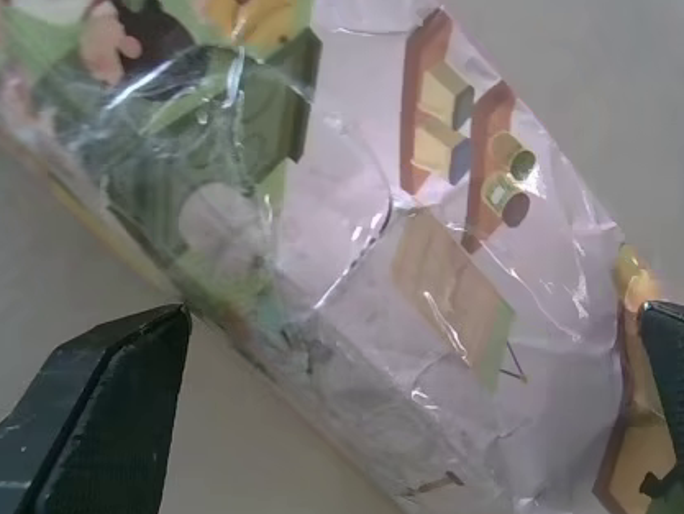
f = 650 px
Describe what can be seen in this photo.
A shiny, crinkled package with colorful cartoon-style pictures lies diagonally across a plain greyish surface. Its print includes a pale lilac area, brown shelf-like shapes and green areas. Two dark gripper fingers show at the left and right edges.
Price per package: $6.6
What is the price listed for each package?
The listed price is $6.6 per package.
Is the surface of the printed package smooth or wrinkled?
The printed package is wrinkled and creased.
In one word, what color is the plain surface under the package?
Grey
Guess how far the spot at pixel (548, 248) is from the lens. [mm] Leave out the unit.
95
